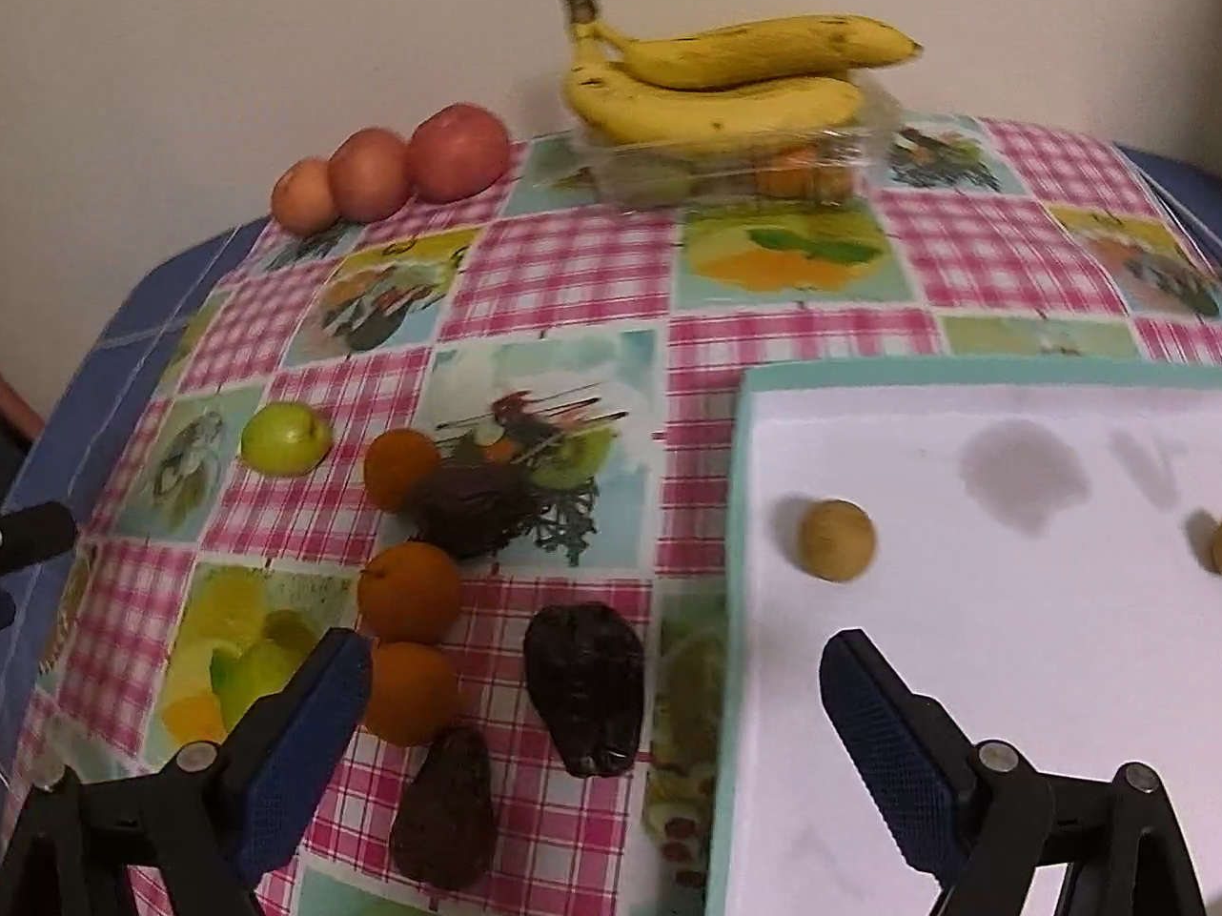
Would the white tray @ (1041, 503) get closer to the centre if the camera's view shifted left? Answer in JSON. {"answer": "no"}
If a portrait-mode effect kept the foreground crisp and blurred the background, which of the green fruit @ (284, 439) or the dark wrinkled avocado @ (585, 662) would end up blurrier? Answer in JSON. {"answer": "the green fruit"}
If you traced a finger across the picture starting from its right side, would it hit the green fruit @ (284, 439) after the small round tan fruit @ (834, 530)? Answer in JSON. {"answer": "yes"}
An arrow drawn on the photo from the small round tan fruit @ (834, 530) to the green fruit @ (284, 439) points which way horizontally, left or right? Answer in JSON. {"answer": "left"}
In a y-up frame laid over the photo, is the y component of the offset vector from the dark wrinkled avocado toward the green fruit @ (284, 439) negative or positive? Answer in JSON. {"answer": "positive"}
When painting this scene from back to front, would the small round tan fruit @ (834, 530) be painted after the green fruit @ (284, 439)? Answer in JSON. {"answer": "yes"}
